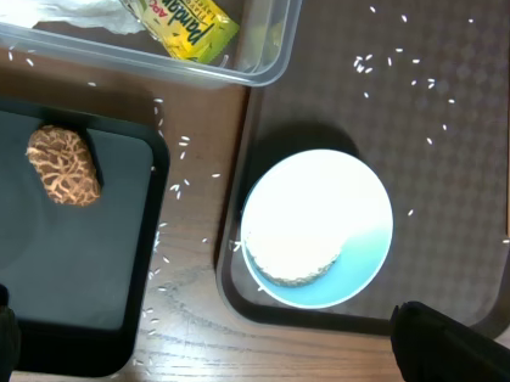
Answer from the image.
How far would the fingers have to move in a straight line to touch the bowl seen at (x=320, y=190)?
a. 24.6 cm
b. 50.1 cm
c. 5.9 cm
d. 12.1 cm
a.
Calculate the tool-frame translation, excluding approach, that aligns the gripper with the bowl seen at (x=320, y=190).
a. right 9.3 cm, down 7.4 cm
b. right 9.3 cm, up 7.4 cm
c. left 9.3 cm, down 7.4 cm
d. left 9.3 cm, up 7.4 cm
a.
